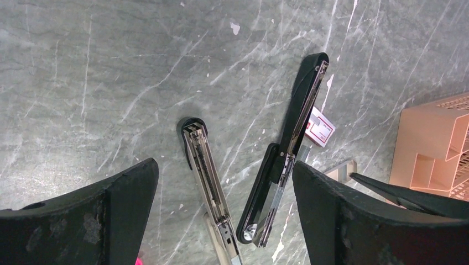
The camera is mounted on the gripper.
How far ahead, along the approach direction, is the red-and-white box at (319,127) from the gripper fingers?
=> 15.8 centimetres
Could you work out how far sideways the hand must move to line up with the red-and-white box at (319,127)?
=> right 13.6 centimetres
